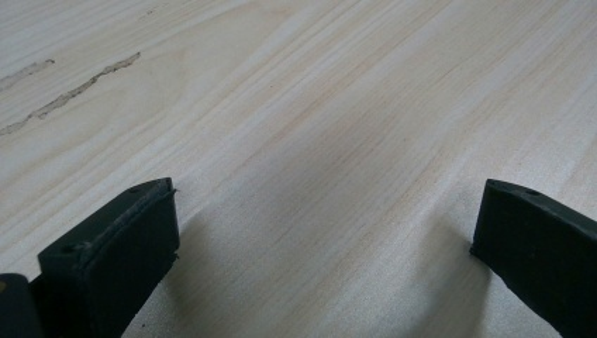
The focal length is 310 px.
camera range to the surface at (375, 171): 11.7 centimeters
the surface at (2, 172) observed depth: 11.4 centimeters
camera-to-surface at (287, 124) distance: 12.5 centimeters
